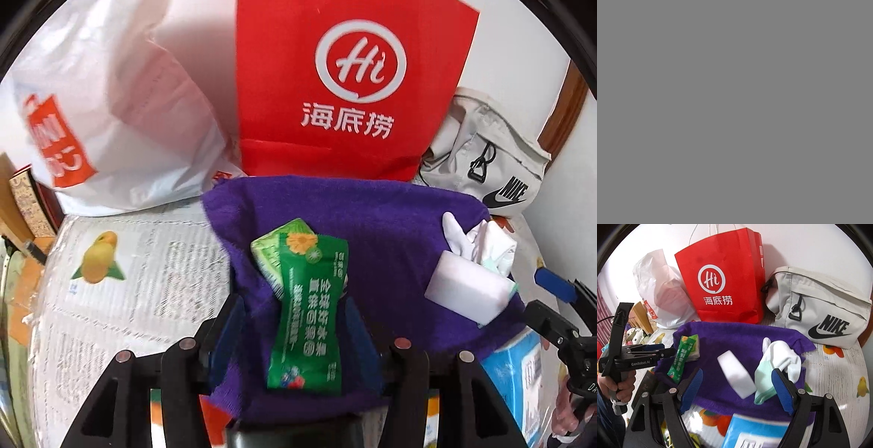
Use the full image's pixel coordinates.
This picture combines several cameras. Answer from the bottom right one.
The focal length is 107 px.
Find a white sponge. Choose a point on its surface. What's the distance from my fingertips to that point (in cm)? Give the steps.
Where the fingertips would meet: pixel (737, 370), depth ≈ 12.9 cm
White sponge: pixel (735, 375), depth ≈ 15.9 cm
Forward = object depth - fingertip depth = 15.9 - 12.9 = 3.0 cm
Right of the fingertips ≈ -0.4 cm
Down from the fingertips ≈ 1.7 cm
Total distance = √(forward² + right² + down²) = √(3.0² + (-0.4)² + 1.7²) = 3.5 cm
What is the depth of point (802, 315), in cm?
20.8
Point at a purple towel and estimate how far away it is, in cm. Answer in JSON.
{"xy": [740, 335], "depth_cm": 28.8}
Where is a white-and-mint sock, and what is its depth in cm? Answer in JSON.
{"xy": [778, 361], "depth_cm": 16.6}
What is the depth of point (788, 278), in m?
0.187
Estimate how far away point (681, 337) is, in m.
0.262
